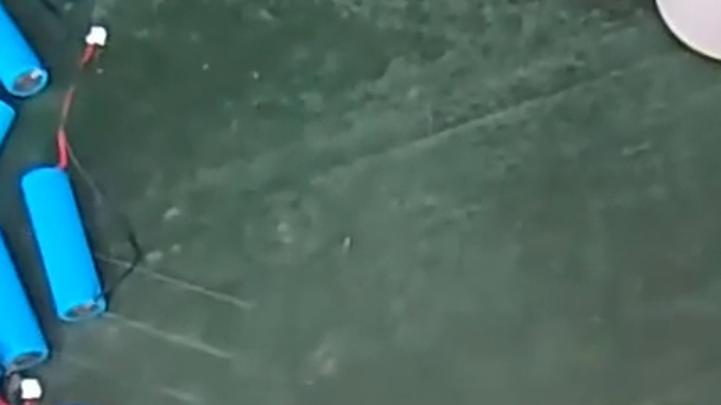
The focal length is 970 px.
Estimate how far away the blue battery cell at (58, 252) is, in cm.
31.4
